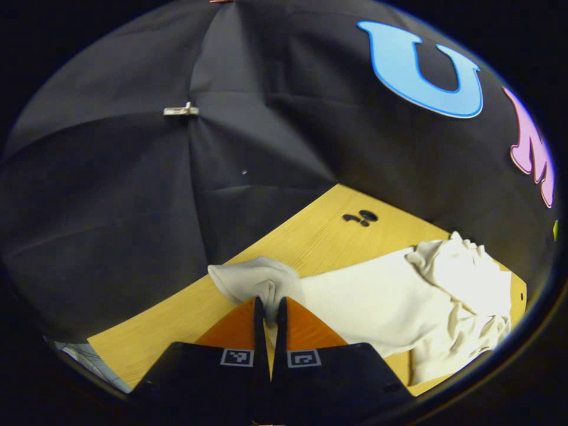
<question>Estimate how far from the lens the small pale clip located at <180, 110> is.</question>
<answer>39.7 centimeters</answer>
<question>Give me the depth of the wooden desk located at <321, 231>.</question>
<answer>37.7 centimeters</answer>
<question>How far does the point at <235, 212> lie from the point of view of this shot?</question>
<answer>60.9 centimeters</answer>
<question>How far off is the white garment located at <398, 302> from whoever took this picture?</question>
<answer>21.8 centimeters</answer>
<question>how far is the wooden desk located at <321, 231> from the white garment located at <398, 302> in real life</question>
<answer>21.7 centimeters</answer>
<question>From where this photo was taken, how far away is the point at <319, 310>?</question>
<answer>20.8 centimeters</answer>
